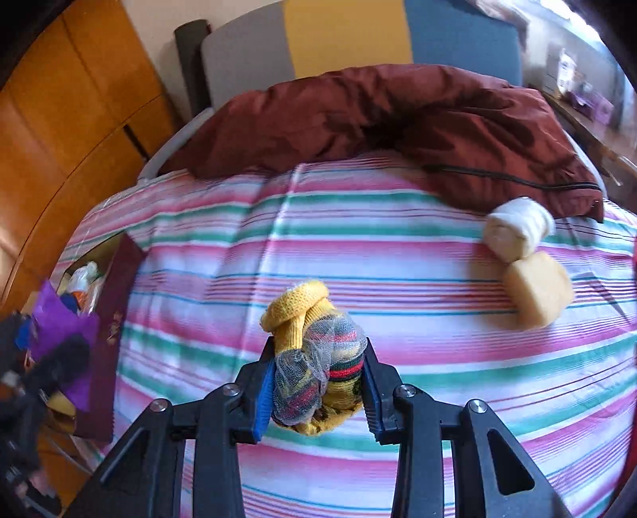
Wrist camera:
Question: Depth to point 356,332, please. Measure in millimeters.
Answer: It's 98 mm away.

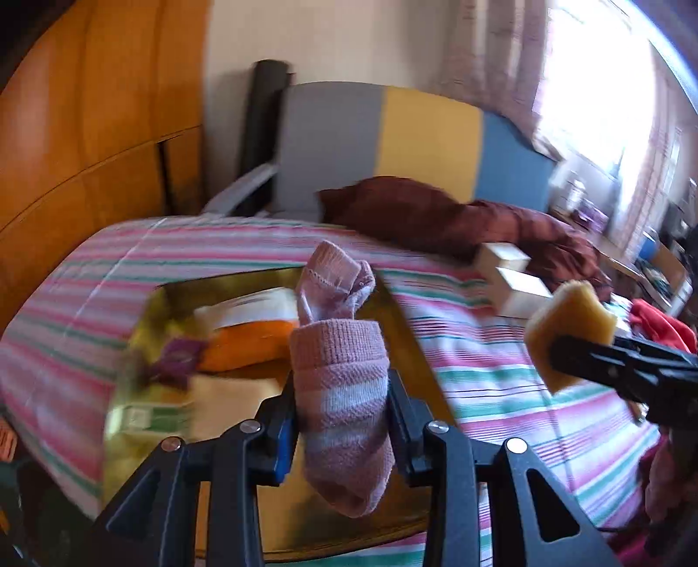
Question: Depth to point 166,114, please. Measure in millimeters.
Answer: It's 712 mm away.

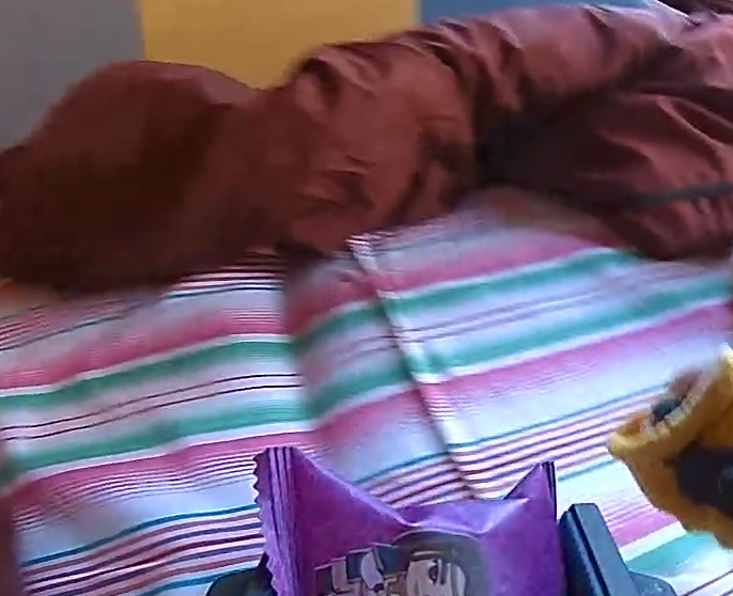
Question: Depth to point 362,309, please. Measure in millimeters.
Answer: It's 353 mm away.

